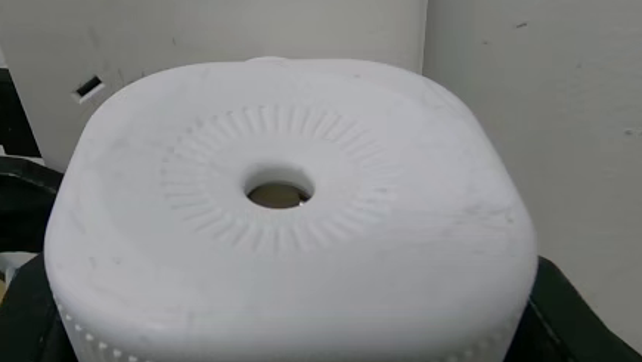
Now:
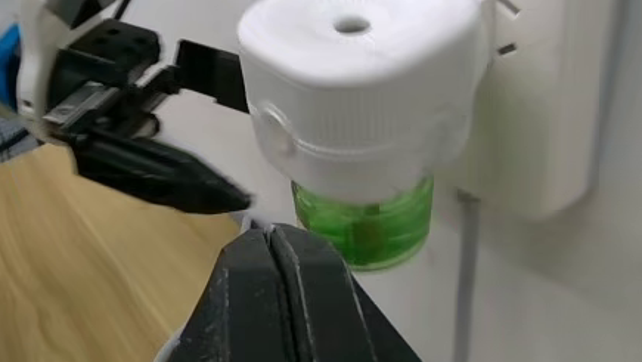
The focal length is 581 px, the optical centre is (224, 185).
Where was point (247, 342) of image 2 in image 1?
on the gripper
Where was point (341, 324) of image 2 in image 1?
on the gripper
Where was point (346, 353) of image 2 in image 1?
on the gripper
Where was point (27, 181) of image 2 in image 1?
out of view
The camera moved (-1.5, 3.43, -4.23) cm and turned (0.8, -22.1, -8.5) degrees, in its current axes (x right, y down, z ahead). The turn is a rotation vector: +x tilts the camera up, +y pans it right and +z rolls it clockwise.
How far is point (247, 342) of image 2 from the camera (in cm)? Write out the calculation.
Same point in image 1: it moves with the camera, so can't triangulate
Depth by eye: about 6.6 cm
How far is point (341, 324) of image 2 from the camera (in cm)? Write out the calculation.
Same point in image 1: it moves with the camera, so can't triangulate
Depth by eye: about 6.9 cm
